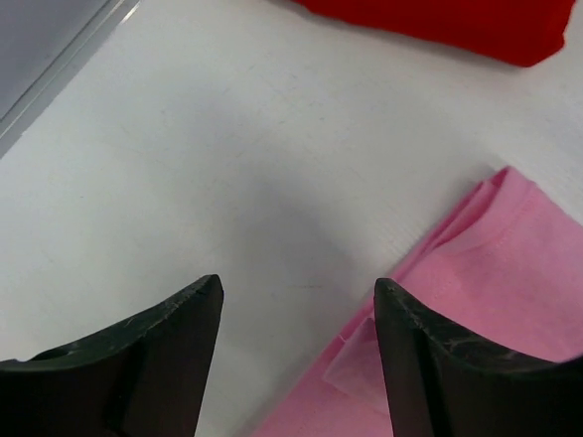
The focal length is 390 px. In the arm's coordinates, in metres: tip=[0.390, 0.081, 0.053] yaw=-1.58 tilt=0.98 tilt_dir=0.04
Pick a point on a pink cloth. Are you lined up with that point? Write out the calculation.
Pink cloth: pixel (509, 267)
Where the gripper would land if lowered straight down: (305, 284)
Error right in the picture ≈ 0.093 m
Error up in the picture ≈ 0.008 m
Picture right, in the arm's axes = (cos(yaw), sin(yaw)) = (cos(-1.58), sin(-1.58)) = (-0.009, -1.000)
Picture up, in the arm's axes = (-sin(yaw), cos(yaw)) = (1.000, -0.009)
Move = error right × picture right + error up × picture up = 0.093 × (-0.009, -1.000) + 0.008 × (1.000, -0.009) = (0.007, -0.093) m
New position = tip + move = (0.390, 0.081) + (0.007, -0.093) = (0.397, -0.012) m
Distance to move = √(0.007² + (-0.093)²) = 0.093 m
Lined up (within 0.02 m)? 0.093 ≥ 0.02, so no
